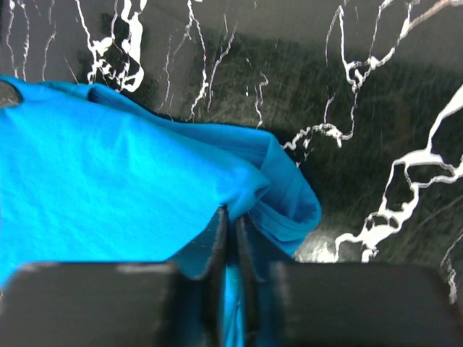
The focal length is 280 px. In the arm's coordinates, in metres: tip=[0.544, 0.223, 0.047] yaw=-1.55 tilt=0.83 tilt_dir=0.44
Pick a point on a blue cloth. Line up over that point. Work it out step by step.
Blue cloth: at (106, 181)
Where the gripper would land: (231, 213)
Error right in the image ≈ -0.097 m
Error up in the image ≈ 0.011 m
Image right, in the arm's axes = (cos(yaw), sin(yaw)) = (cos(-1.55), sin(-1.55)) = (0.021, -1.000)
Image up, in the arm's axes = (-sin(yaw), cos(yaw)) = (1.000, 0.021)
Move = error right * image right + error up * image up = -0.097 * (0.021, -1.000) + 0.011 * (1.000, 0.021) = (0.009, 0.097) m
Target = tip + move = (0.544, 0.223) + (0.009, 0.097) = (0.553, 0.320) m
Length of the move = sqrt(0.009^2 + 0.097^2) = 0.097 m
Already lined up (within 0.02 m)? 0.097 >= 0.02, so no
